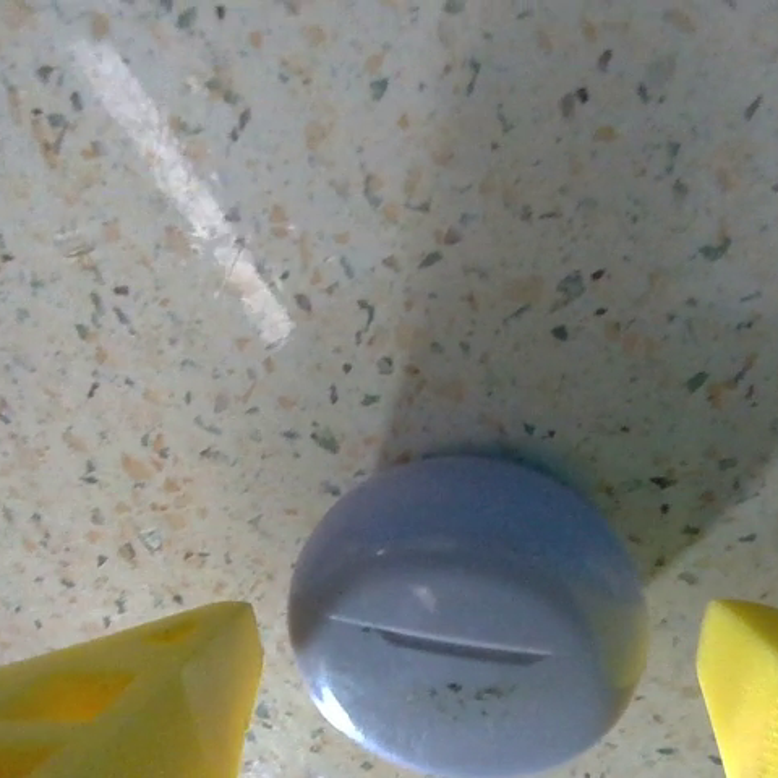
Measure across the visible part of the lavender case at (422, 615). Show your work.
Actual size ≈ 4.7 cm
Edges: (289, 615), (644, 615)
Apparent size = 644 - 289 = 355 px
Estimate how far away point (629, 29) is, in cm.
6.9
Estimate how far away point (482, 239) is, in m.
0.080
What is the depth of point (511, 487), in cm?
8.2
